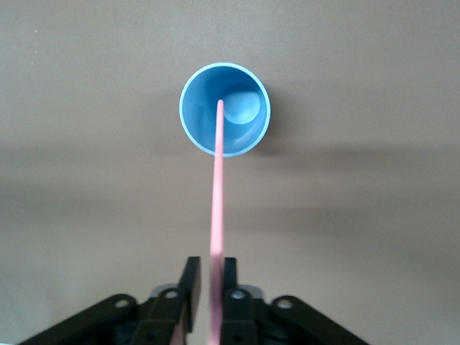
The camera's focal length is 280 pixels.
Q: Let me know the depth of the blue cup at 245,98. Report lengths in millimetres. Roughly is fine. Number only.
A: 310
